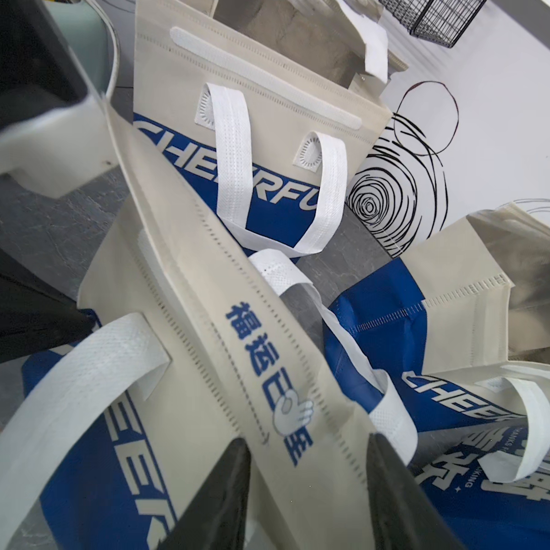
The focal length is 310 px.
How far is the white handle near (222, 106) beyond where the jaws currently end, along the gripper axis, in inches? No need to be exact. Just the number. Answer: 7
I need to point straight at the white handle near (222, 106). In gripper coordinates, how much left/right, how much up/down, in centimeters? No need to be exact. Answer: left by 6; up by 9
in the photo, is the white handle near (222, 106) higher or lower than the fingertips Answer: higher
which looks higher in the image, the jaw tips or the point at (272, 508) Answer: the jaw tips
